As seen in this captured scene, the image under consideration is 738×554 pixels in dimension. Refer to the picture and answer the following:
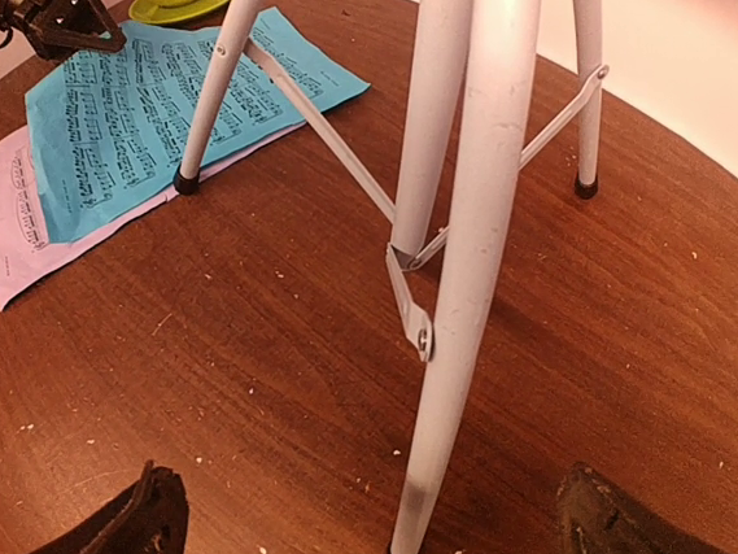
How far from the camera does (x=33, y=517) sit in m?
0.19

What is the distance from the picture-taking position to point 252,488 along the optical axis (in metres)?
0.21

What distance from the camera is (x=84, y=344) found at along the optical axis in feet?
0.81

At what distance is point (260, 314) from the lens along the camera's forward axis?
0.26 metres

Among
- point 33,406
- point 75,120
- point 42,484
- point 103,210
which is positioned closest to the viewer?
point 42,484

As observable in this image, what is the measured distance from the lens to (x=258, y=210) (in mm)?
303

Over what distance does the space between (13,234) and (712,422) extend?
0.56m

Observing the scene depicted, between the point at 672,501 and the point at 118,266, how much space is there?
1.323ft

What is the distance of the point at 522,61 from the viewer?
71mm

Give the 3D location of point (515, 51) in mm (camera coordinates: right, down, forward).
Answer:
(27, -41, 69)

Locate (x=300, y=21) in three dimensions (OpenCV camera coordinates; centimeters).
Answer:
(-7.8, -29.0, 43.9)

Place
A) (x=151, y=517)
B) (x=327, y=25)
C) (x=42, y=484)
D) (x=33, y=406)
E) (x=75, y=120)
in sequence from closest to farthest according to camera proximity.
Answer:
(x=151, y=517) → (x=42, y=484) → (x=33, y=406) → (x=75, y=120) → (x=327, y=25)

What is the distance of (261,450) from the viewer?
22.4 cm

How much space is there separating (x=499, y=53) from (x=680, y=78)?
452mm

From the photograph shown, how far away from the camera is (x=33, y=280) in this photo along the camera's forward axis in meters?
0.26

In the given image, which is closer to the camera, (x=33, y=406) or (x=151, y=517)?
(x=151, y=517)

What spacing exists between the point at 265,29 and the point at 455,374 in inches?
17.76

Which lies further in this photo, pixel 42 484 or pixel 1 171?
pixel 1 171

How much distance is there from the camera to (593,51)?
171 mm

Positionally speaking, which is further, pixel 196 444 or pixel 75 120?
pixel 75 120

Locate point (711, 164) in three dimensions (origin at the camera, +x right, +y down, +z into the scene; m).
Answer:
(0.368, -0.117, 0.362)

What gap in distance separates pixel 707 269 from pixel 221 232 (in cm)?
38.8

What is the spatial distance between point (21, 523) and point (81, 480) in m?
0.06
